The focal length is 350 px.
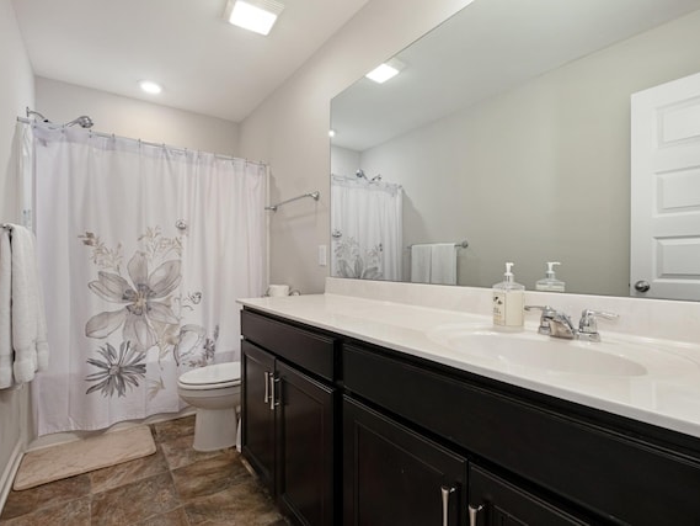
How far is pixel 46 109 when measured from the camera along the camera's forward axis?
2.59m

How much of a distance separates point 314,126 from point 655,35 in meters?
1.70

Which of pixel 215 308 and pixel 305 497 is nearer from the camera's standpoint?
pixel 305 497

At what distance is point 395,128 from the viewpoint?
168cm

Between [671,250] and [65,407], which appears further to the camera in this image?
[65,407]

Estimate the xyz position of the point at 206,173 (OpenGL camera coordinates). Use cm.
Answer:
(-103, 65, -258)

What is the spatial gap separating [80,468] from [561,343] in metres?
2.32

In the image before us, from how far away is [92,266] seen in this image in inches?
85.9

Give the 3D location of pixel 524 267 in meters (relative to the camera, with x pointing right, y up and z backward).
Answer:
(0.59, -0.02, -1.17)

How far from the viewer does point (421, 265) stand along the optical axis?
1.56 m

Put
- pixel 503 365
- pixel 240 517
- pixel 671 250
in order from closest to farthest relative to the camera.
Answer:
pixel 503 365
pixel 671 250
pixel 240 517

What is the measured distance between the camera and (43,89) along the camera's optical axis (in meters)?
2.59

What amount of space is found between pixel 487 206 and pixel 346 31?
4.52ft

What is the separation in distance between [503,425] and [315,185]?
184 cm

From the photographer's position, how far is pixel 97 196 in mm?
2223

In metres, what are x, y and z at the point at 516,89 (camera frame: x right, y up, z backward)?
(0.58, 0.61, -1.21)

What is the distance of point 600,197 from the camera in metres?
0.99

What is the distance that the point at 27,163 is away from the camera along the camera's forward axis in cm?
200

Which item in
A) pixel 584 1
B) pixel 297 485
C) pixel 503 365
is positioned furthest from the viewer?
pixel 297 485

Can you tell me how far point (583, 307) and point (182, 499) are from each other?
1.81 m

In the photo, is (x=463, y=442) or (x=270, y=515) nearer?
(x=463, y=442)

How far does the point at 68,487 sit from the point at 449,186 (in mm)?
2247

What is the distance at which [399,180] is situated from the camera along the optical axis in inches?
65.9
